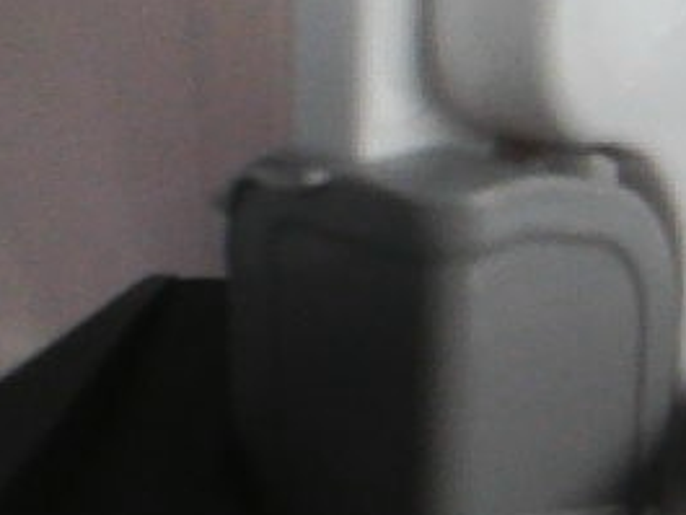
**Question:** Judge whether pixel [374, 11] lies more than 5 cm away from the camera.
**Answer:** yes

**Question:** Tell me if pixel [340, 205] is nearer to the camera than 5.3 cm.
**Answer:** no

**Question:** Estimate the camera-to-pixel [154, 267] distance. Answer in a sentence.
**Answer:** From the lens, pixel [154, 267] is about 11.9 cm away.

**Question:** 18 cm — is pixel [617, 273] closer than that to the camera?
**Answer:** yes

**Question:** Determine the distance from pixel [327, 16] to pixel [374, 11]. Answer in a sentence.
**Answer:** The Euclidean distance from pixel [327, 16] to pixel [374, 11] measures 0.3 cm.

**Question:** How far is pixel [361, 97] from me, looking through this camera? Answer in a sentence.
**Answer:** The estimated depth of pixel [361, 97] from the camera is 8.7 cm.

